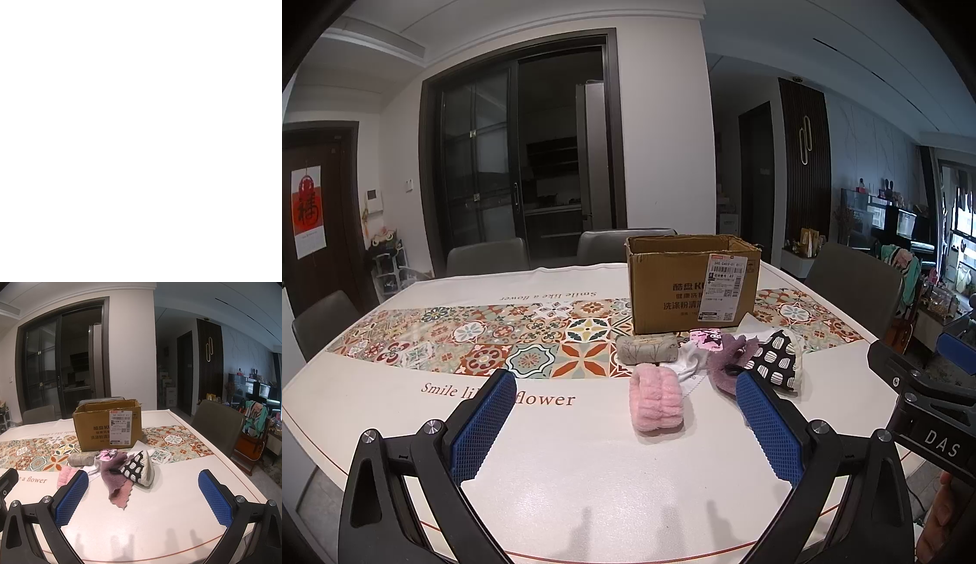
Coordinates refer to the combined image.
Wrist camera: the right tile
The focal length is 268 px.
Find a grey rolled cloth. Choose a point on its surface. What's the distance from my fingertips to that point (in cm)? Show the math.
Where the fingertips would meet: at (625, 365), depth ≈ 13.1 cm
Grey rolled cloth: at (647, 349), depth ≈ 38.8 cm
Ahead = object depth - fingertip depth = 38.8 - 13.1 = 25.7 cm
Right of the fingertips ≈ 3.1 cm
Down from the fingertips ≈ 4.6 cm
Distance = √(ahead² + right² + down²) = √(25.7² + 3.1² + 4.6²) = 26.3 cm
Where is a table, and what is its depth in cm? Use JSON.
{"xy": [586, 477], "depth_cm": 22.3}
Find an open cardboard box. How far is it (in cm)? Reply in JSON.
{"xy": [692, 282], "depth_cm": 43.6}
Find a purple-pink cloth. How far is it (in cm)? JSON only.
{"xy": [725, 362], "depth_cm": 34.4}
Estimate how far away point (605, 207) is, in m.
1.73
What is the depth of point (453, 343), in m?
0.47
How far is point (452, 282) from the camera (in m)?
0.84
